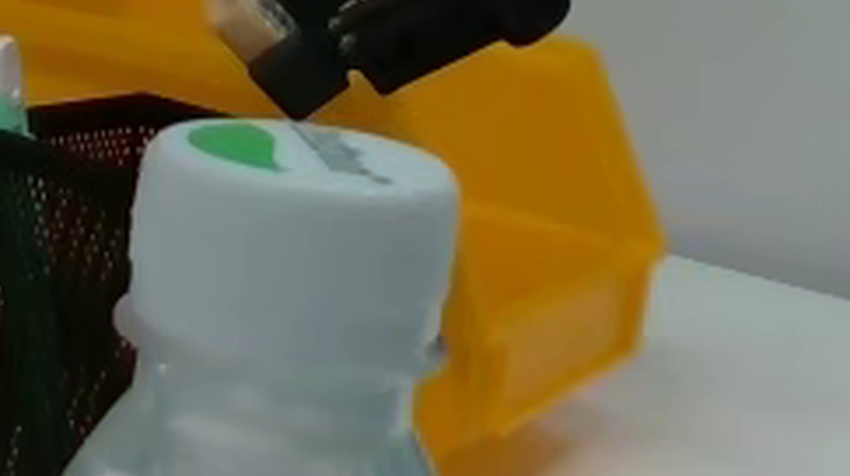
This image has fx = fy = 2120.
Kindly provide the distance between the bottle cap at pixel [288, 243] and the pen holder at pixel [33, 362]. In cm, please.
32.0
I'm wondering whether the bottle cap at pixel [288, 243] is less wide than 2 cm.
nope
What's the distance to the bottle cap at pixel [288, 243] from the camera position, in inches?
7.8
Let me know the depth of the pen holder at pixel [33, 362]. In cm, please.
50.0
